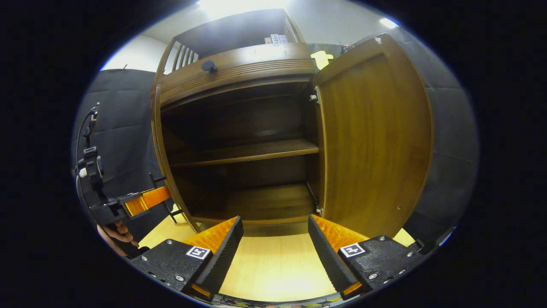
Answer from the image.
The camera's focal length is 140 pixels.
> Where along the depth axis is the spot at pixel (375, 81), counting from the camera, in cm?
11.4
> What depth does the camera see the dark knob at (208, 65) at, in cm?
25.4
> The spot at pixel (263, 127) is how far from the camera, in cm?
69.6
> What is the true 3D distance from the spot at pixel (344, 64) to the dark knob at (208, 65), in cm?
32.6
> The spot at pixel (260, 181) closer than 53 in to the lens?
Yes.
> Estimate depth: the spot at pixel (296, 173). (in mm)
780
